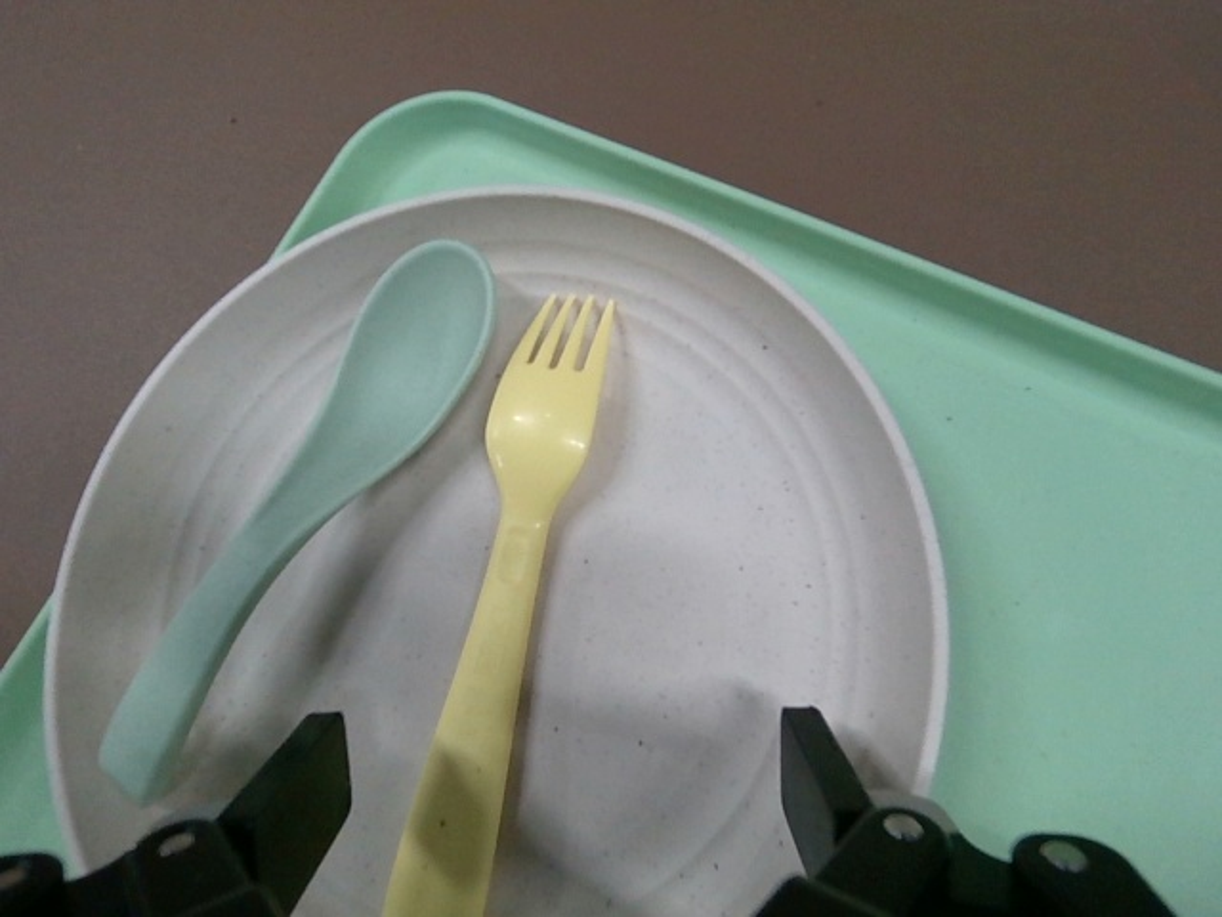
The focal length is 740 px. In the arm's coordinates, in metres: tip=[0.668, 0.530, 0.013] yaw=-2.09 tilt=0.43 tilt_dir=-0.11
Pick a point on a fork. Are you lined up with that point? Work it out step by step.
Fork: at (545, 402)
Going straight down, the gripper lands at: (571, 729)
Gap right in the picture: about -0.004 m
Gap up in the picture: about 0.075 m
Picture right, in the arm's axes = (cos(yaw), sin(yaw)) = (cos(-2.09), sin(-2.09)) = (-0.496, -0.868)
Picture up, in the arm's axes = (-sin(yaw), cos(yaw)) = (0.868, -0.496)
Move = gap right * picture right + gap up * picture up = -0.004 * (-0.496, -0.868) + 0.075 * (0.868, -0.496) = (0.067, -0.034) m
Target = tip + move = (0.668, 0.530) + (0.067, -0.034) = (0.735, 0.496) m
Distance to move = sqrt(0.067^2 + (-0.034)^2) = 0.075 m
Lined up (within 0.02 m)? 0.075 >= 0.02, so no
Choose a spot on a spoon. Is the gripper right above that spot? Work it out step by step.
Spoon: at (422, 329)
Going straight down, the gripper lands at: (571, 729)
Gap right in the picture: about -0.034 m
Gap up in the picture: about 0.096 m
Picture right, in the arm's axes = (cos(yaw), sin(yaw)) = (cos(-2.09), sin(-2.09)) = (-0.496, -0.868)
Picture up, in the arm's axes = (-sin(yaw), cos(yaw)) = (0.868, -0.496)
Move = gap right * picture right + gap up * picture up = -0.034 * (-0.496, -0.868) + 0.096 * (0.868, -0.496) = (0.100, -0.018) m
Target = tip + move = (0.668, 0.530) + (0.100, -0.018) = (0.768, 0.512) m
Distance to move = sqrt(0.100^2 + (-0.018)^2) = 0.102 m
Lined up (within 0.02 m)? 0.102 >= 0.02, so no
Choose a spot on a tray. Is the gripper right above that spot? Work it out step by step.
Tray: at (1066, 444)
Going straight down, the gripper lands at: (571, 729)
Gap right in the picture: about 0.117 m
Gap up in the picture: about 0.062 m
Picture right, in the arm's axes = (cos(yaw), sin(yaw)) = (cos(-2.09), sin(-2.09)) = (-0.496, -0.868)
Picture up, in the arm's axes = (-sin(yaw), cos(yaw)) = (0.868, -0.496)
Move = gap right * picture right + gap up * picture up = 0.117 * (-0.496, -0.868) + 0.062 * (0.868, -0.496) = (-0.004, -0.132) m
Target = tip + move = (0.668, 0.530) + (-0.004, -0.132) = (0.664, 0.398) m
Distance to move = sqrt((-0.004)^2 + (-0.132)^2) = 0.132 m
Lined up (within 0.02 m)? 0.132 >= 0.02, so no
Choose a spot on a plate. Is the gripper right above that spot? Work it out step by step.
Plate: at (745, 568)
Going straight down, the gripper lands at: (571, 729)
Gap right in the picture: about 0.041 m
Gap up in the picture: about 0.035 m
Picture right, in the arm's axes = (cos(yaw), sin(yaw)) = (cos(-2.09), sin(-2.09)) = (-0.496, -0.868)
Picture up, in the arm's axes = (-sin(yaw), cos(yaw)) = (0.868, -0.496)
Move = gap right * picture right + gap up * picture up = 0.041 * (-0.496, -0.868) + 0.035 * (0.868, -0.496) = (0.010, -0.053) m
Target = tip + move = (0.668, 0.530) + (0.010, -0.053) = (0.678, 0.477) m
Distance to move = sqrt(0.010^2 + (-0.053)^2) = 0.054 m
Lined up (within 0.02 m)? 0.054 >= 0.02, so no
